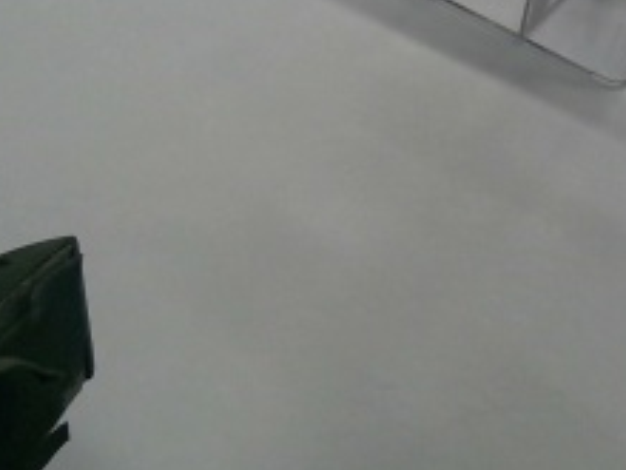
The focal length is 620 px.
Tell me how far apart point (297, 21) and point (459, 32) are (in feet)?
0.215

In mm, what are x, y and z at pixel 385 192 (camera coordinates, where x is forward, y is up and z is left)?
(208, 14, -25)

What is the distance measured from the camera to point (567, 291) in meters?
0.183

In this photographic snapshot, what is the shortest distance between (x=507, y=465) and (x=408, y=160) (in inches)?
4.01

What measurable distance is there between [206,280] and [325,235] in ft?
0.135

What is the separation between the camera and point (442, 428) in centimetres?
16.9

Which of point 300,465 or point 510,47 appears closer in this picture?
point 300,465

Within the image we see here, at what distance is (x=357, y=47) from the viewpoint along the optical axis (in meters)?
0.242

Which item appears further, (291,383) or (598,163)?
(598,163)

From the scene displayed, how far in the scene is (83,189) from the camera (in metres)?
0.224

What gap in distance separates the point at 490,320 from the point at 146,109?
0.149m

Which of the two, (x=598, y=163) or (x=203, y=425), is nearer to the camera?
(x=203, y=425)

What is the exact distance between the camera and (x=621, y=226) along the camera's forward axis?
19.2 cm

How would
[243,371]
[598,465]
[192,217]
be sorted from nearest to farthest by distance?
1. [598,465]
2. [243,371]
3. [192,217]

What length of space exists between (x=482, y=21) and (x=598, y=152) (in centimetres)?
7.3

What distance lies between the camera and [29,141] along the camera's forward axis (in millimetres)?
238

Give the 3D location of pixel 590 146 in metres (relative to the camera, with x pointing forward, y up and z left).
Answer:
(0.207, 0.030, -0.095)

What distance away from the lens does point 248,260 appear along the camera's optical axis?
201 mm

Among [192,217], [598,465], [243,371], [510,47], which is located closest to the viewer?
[598,465]

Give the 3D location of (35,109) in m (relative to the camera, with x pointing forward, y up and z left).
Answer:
(0.246, 0.049, 0.109)

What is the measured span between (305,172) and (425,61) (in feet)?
0.216

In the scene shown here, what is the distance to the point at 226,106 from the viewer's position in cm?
23.5

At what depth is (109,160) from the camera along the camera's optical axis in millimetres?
229
